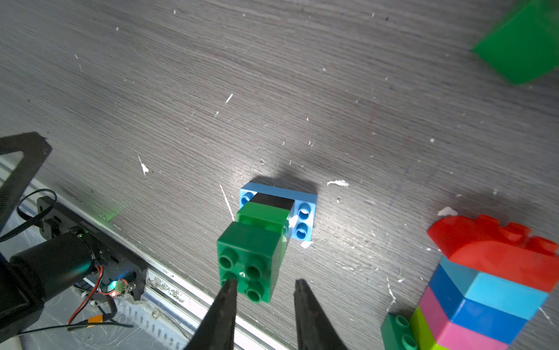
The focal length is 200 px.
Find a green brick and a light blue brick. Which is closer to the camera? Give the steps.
Green brick: pixel (399, 339), depth ≈ 14.8 cm
Light blue brick: pixel (466, 278), depth ≈ 11.9 cm
Comparison: 11.9 < 14.8
Closer: light blue brick
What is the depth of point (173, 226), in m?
0.23
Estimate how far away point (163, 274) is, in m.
0.26
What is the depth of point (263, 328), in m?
0.22
